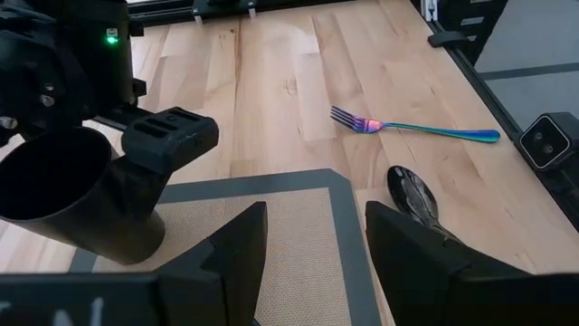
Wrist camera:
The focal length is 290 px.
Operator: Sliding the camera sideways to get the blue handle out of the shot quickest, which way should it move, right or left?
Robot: left
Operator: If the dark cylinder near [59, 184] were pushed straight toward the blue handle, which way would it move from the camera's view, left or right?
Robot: right
